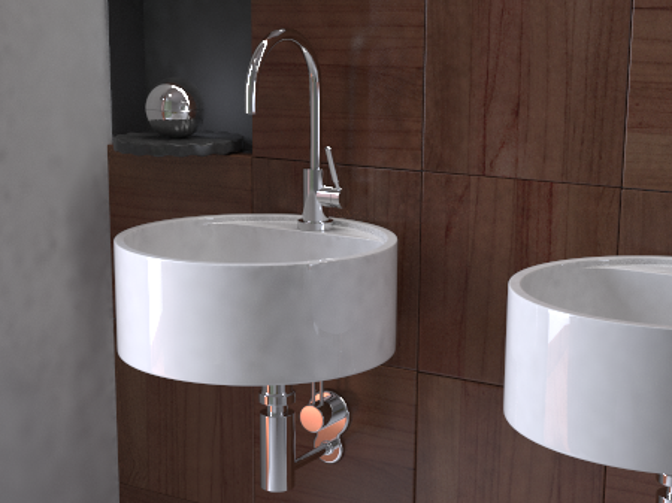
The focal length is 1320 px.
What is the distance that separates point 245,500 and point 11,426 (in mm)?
425

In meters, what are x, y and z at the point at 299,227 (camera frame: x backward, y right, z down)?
(-2.07, -0.06, -0.04)

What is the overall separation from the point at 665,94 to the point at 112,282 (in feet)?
3.50

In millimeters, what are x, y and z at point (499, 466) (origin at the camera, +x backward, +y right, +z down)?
(-2032, 252, 332)

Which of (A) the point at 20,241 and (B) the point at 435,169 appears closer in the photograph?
(B) the point at 435,169

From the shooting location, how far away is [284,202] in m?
2.16

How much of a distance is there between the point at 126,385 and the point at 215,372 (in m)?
0.68

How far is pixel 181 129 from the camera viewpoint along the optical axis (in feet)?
7.24

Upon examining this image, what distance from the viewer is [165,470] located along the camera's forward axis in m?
2.40

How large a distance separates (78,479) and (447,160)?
92 centimetres

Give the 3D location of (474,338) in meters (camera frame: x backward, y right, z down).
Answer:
(-2.02, 0.21, 0.13)

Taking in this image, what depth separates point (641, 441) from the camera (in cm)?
146

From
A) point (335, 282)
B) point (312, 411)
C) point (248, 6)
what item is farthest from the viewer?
point (248, 6)

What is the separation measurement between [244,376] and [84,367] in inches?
26.2

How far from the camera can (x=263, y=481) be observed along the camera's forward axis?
205 centimetres

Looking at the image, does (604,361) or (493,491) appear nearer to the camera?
(604,361)

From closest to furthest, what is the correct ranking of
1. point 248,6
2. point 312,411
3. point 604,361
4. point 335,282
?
point 604,361
point 335,282
point 312,411
point 248,6

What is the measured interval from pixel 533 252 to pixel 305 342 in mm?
389

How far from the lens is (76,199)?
2.29 metres

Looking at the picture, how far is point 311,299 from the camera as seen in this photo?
1.77 metres

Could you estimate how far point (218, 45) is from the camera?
233 cm

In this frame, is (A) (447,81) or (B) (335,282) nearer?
(B) (335,282)

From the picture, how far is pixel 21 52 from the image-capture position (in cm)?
215
